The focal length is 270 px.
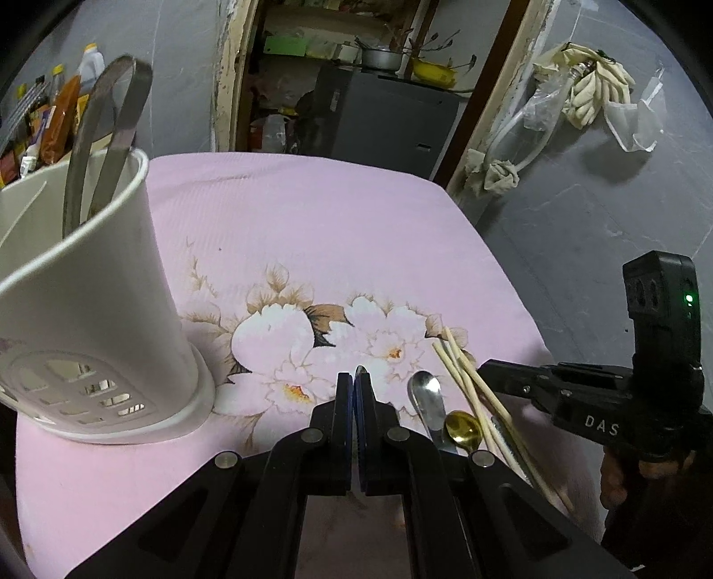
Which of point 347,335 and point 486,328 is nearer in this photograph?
point 347,335

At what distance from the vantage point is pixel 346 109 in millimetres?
783

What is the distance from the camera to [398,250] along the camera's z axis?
254mm

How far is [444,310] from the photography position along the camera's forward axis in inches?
8.83

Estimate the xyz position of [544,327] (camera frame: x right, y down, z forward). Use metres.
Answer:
(0.536, 0.046, 0.630)

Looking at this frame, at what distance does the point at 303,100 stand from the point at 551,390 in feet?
5.337

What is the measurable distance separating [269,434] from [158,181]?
0.968 ft

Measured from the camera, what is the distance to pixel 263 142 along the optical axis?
123.3cm

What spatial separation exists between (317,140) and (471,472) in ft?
4.267

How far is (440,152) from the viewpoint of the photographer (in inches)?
40.34

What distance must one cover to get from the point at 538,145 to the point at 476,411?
763 mm

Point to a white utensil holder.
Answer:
[89,311]

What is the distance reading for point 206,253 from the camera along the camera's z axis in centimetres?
18.8

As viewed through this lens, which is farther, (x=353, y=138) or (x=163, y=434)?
(x=353, y=138)

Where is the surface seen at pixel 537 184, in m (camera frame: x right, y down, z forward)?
(0.533, -0.362, 0.596)

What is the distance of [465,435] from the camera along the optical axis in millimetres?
148

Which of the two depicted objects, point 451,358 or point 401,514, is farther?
point 451,358

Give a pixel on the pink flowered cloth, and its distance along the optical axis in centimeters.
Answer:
(311, 232), 23.5 centimeters

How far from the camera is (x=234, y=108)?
0.467m
